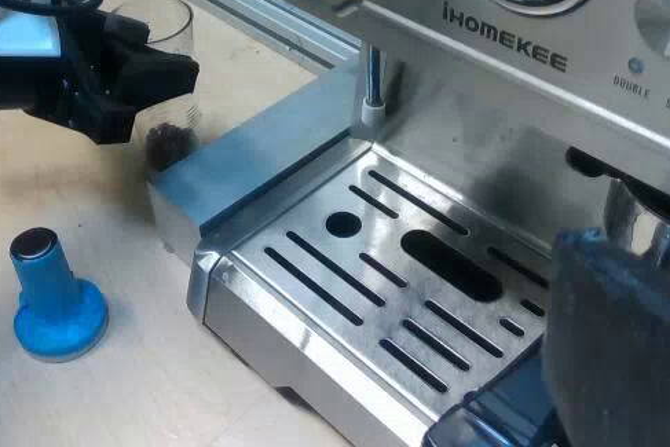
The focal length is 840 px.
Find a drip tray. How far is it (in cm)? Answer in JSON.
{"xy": [377, 301], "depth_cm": 40.5}
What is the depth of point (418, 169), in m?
0.467
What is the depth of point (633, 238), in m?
0.289
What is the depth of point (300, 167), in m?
0.493
